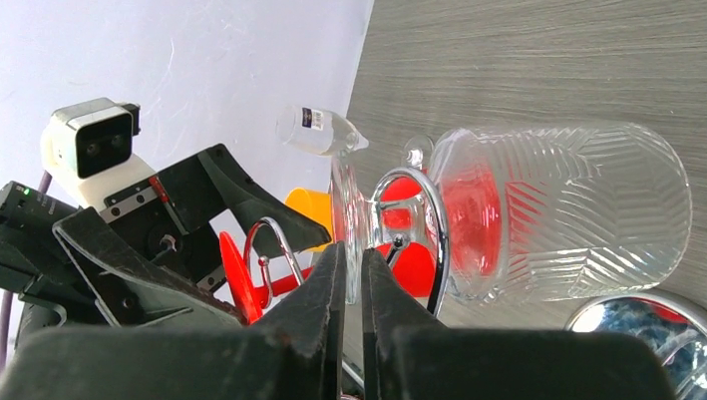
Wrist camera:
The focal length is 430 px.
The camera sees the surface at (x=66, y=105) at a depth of 24.7 in.
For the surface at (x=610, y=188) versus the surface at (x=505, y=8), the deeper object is the surface at (x=505, y=8).
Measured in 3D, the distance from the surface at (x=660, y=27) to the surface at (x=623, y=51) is 1.3 in.
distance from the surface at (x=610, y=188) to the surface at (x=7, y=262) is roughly 14.9 in
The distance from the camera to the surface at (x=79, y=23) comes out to 24.2 in.
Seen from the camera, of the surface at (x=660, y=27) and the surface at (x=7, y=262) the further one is the surface at (x=660, y=27).
